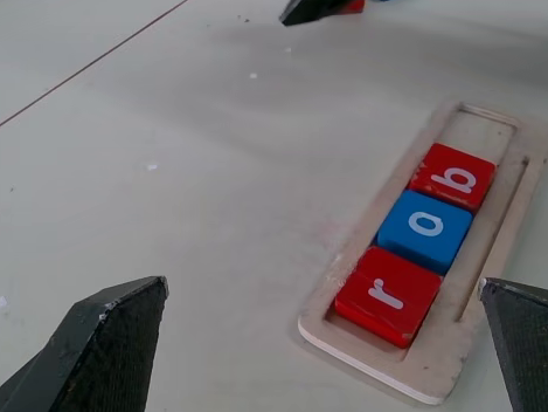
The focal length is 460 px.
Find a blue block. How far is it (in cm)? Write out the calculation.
Position in the image: (423, 229)
Edge pixels: (389, 213), (459, 245)
Size in the image = sqrt((459 - 389)**2 + (245 - 213)**2) = 77 px
Actual size ~ 3.2 cm
Distance = focal length * actual size / size in the image = 460 * 3.2 / 77 = 19.1 cm
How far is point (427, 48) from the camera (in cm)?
29.7
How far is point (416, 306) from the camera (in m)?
0.17
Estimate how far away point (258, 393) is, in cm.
16.3
